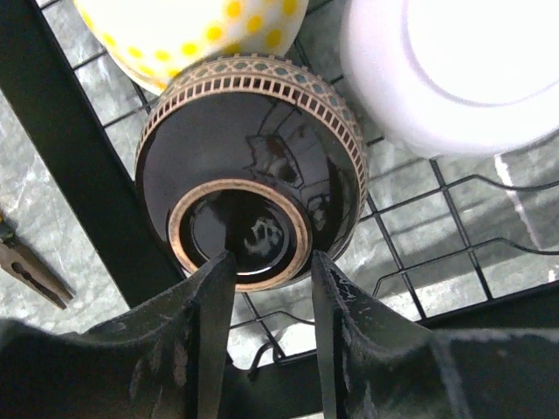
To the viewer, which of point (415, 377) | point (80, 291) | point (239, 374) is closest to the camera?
point (415, 377)

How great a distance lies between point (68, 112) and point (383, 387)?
237 mm

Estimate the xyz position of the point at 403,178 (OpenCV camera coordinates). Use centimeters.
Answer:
(7.1, -1.8, 21.3)

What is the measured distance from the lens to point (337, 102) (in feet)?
0.493

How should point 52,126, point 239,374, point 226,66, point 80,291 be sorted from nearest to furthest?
point 226,66 < point 52,126 < point 239,374 < point 80,291

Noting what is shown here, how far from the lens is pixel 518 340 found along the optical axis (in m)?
0.033

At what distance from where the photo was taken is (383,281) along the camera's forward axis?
231 millimetres

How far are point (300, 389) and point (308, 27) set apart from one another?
0.712 feet

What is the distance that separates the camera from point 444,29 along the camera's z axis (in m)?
0.127

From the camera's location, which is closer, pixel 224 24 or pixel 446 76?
pixel 446 76

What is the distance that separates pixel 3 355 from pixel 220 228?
0.115 m

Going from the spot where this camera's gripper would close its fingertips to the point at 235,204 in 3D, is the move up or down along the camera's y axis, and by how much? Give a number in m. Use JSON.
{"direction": "up", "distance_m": 0.020}

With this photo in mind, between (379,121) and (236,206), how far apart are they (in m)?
0.071

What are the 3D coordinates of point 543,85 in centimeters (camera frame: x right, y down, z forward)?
(8.5, -4.0, 11.8)

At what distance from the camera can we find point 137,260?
213mm

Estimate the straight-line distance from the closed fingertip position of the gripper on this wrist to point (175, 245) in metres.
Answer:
0.040

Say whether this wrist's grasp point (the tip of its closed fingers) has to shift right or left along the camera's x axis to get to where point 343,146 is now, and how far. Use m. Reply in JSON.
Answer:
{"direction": "right", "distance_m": 0.027}

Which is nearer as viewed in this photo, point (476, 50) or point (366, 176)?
point (476, 50)

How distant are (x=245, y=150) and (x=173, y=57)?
55 millimetres

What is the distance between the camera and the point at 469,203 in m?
0.208

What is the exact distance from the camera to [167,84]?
17.2 centimetres

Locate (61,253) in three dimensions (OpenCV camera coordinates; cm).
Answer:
(-16.3, 3.3, 28.4)

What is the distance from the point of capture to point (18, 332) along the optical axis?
35mm

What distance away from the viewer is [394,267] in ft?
0.745

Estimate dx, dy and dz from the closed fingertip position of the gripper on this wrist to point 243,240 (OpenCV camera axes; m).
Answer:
(-0.011, -0.006, -0.001)

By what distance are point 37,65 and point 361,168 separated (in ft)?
0.641

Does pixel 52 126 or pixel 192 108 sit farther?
pixel 52 126
